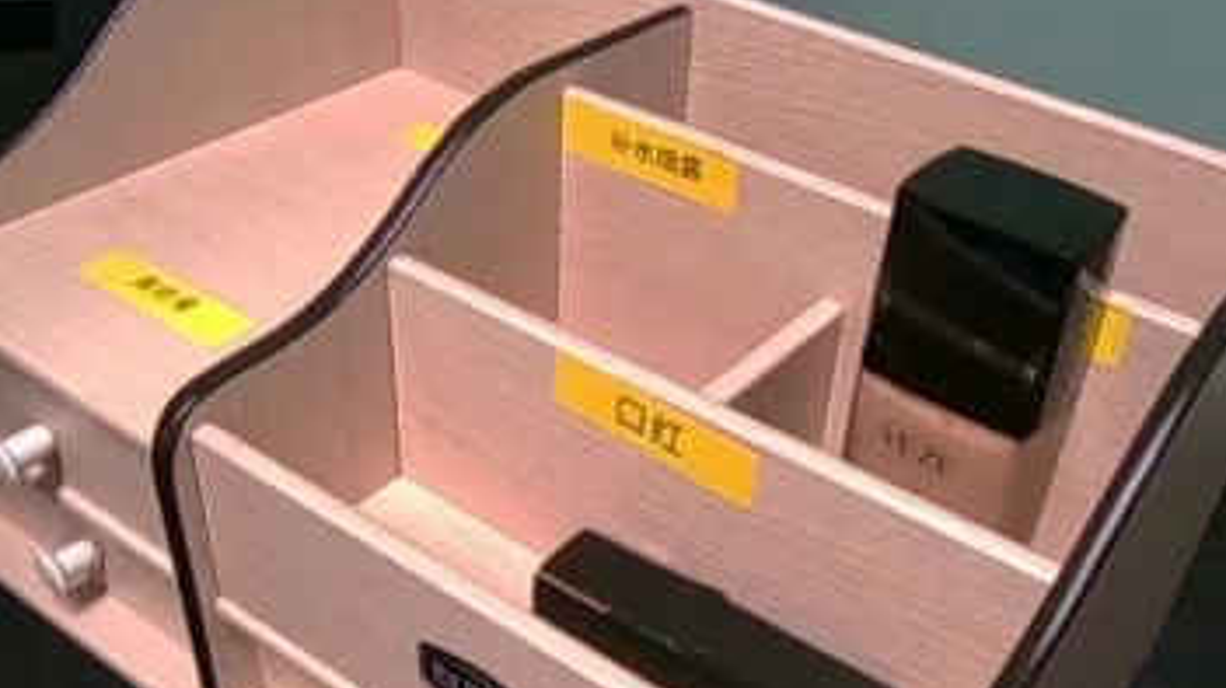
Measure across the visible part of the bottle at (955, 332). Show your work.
Actual size ≈ 4.0 cm
Opposite edges: (876, 311), (1081, 367)
Apparent size = sqrt((1081 - 876)^2 + (367 - 311)^2) = 213 px
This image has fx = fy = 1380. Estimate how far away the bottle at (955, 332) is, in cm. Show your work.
Distance from the camera = focal length * actual size / apparent size = 1380 * 4.0 / 213 = 25.9 cm
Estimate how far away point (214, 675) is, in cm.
31.4
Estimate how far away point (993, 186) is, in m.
0.250
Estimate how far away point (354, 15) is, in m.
0.403
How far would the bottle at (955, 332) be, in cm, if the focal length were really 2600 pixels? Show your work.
Distance from the camera = focal length * actual size / apparent size = 2600 * 4.0 / 213 = 48.8 cm
